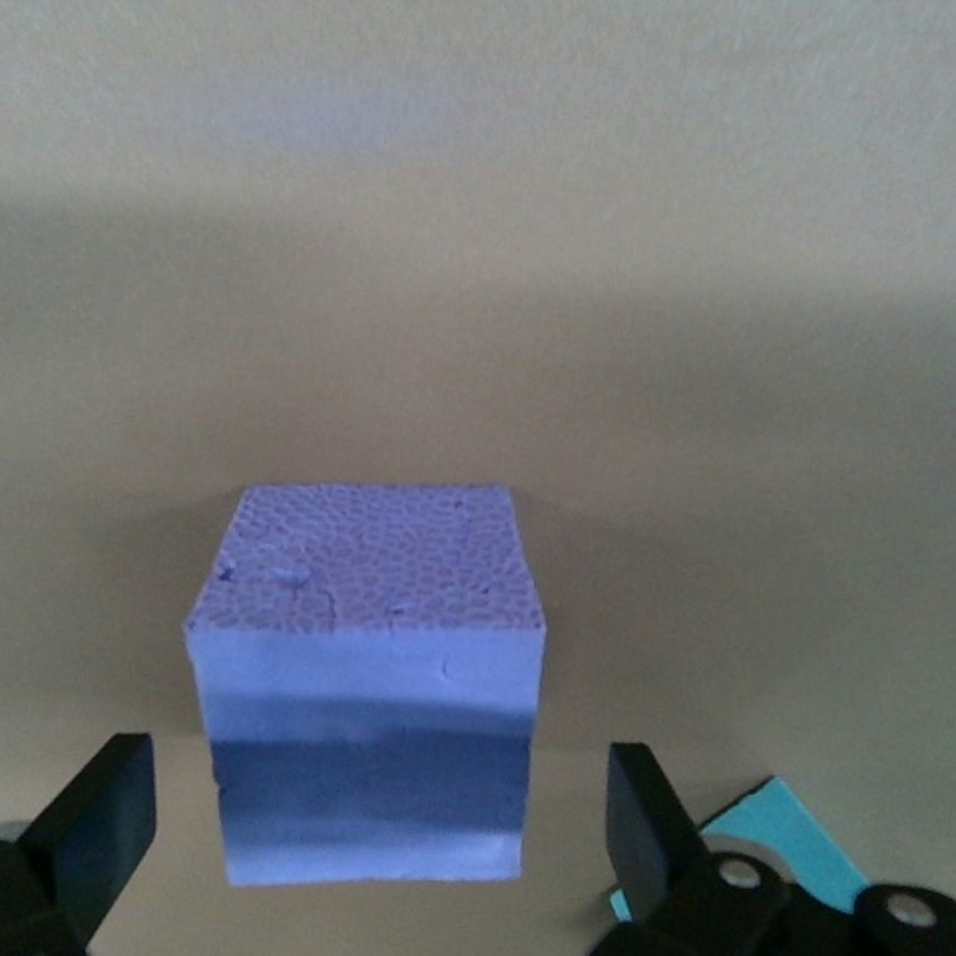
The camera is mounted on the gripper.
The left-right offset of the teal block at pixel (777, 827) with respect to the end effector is 111 mm to the right.
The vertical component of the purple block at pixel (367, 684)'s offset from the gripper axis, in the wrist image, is 32 mm up.
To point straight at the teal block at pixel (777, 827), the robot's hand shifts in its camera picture down.
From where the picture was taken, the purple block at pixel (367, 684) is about 131 mm away.
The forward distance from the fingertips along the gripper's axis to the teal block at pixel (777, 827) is 55 mm.
